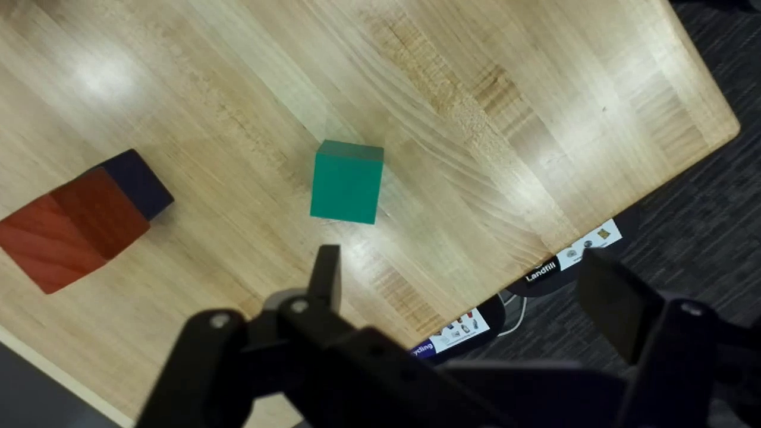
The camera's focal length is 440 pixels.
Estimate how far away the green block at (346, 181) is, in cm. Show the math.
Physical span ≈ 4.3 cm
Edge pixels: (313, 177), (380, 186)
Apparent span = √((380 - 313)² + (186 - 177)²) = 68 px
Distance = focal length · physical span / apparent span = 440 · 4.3 / 68 = 27.8 cm
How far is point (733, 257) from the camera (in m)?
1.426
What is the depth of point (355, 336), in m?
0.094
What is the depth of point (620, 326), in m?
0.133
